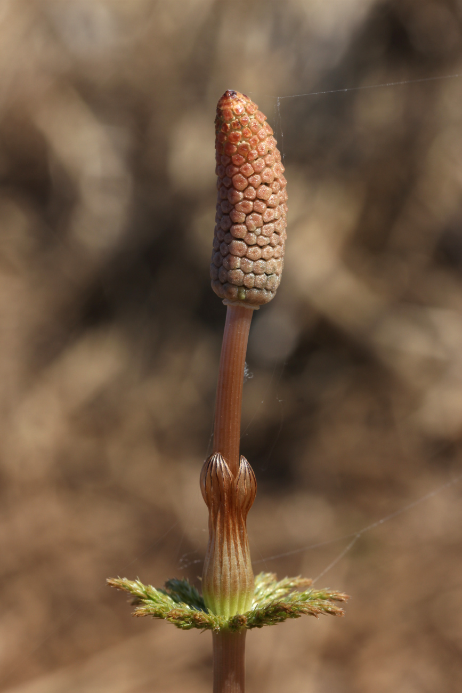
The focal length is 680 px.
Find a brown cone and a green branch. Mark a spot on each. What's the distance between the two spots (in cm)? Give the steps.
Brown cone: pixel (247, 204), depth ≈ 7.2 cm
Green branch: pixel (259, 616), depth ≈ 7.6 cm
Gap in the image plane ≈ 4.5 cm
Depth gap = 7.6 − 7.2 = 0.4 cm
Distance = √(gap in the image plane² + depth gap²) = √(4.5² + 0.4²) = 4.5 cm
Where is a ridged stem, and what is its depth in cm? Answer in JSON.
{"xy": [231, 386], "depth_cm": 7.9}
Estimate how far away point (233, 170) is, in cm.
7.2
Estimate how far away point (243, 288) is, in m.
0.074
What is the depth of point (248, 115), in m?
0.071
